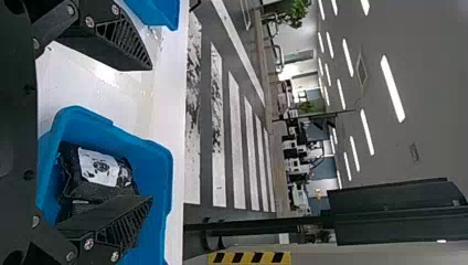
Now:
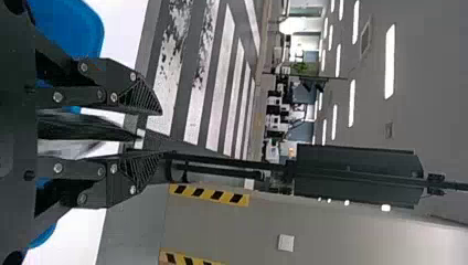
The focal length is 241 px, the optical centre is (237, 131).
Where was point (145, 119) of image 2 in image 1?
hidden
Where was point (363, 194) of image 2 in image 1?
[410, 232]
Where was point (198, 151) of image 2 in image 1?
[228, 213]
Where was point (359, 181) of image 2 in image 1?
[401, 219]
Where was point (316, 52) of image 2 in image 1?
[317, 89]
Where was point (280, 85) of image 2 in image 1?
[292, 128]
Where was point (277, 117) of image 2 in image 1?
[296, 160]
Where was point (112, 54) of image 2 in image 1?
hidden
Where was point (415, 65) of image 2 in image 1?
[418, 87]
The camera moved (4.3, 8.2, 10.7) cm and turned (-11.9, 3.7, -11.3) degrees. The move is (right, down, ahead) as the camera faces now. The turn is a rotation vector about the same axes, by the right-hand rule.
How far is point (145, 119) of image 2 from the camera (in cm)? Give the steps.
In image 1: hidden, so can't triangulate
Estimated depth ≈ 186.3 cm
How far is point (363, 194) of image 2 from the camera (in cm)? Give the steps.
In image 1: (410, 232)
Lens distortion: small
Without the rotation = (410, 232) rotated by (11.9, -3.7, 11.3) degrees = (361, 201)
Disparity in y = 201 − 194 = 7 px, too small to triangulate
Estimated depth ≈ 145.4 cm
